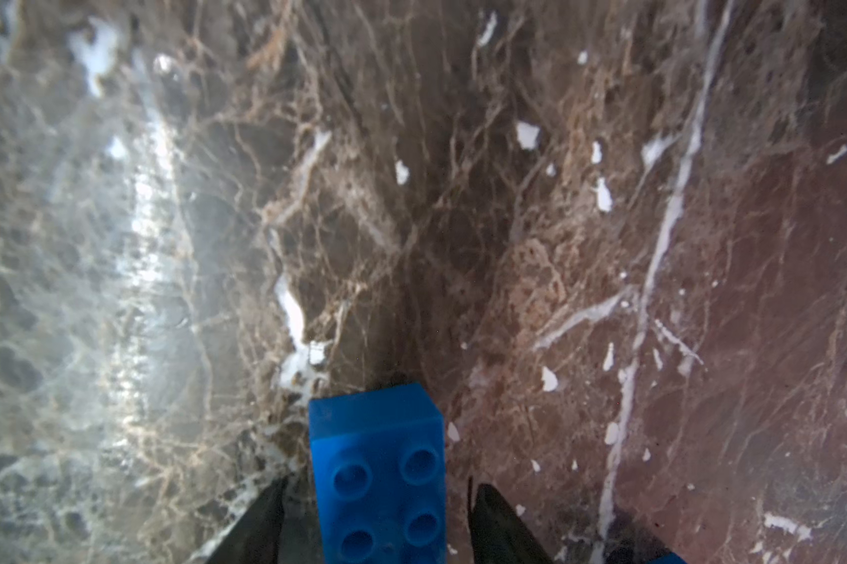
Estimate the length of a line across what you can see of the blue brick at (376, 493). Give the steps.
Actual size ≈ 3.1 cm
Edge pixels: (317, 496), (445, 491)
Size in pixels = √((445 − 317)² + (496 − 491)²) = 128 px
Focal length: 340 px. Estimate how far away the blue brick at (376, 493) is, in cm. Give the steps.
Distance from the camera = focal length × actual size ÷ size in pixels = 340 × 3.1 ÷ 128 = 8.2 cm
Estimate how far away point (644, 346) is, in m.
0.114
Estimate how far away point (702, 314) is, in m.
0.117
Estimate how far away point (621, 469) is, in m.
0.124
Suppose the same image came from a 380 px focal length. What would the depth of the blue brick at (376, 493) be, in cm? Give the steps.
Distance from the camera = focal length × actual size ÷ size in pixels = 380 × 3.1 ÷ 128 = 9.2 cm
